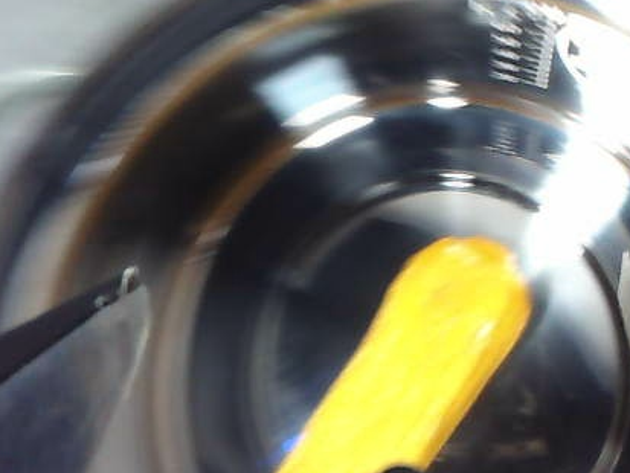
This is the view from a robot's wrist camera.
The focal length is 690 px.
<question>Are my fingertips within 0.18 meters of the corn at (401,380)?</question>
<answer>Yep.</answer>
